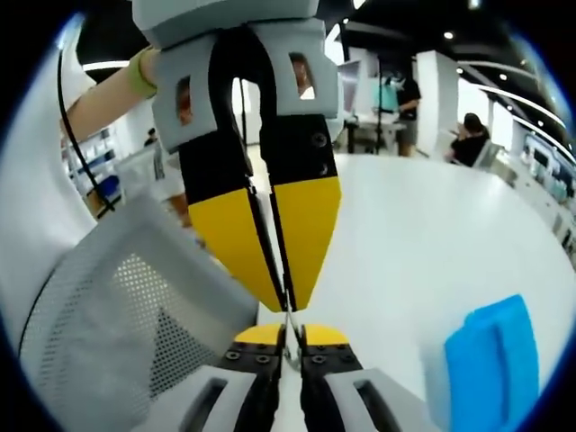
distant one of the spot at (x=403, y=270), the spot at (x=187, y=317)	The spot at (x=403, y=270)
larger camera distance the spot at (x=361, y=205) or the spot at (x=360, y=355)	The spot at (x=361, y=205)
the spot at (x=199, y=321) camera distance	6 in
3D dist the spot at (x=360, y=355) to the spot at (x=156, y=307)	7 in
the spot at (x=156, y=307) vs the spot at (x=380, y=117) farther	The spot at (x=380, y=117)
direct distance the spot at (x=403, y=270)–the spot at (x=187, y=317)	10 in
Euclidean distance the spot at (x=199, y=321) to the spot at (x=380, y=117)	72 in
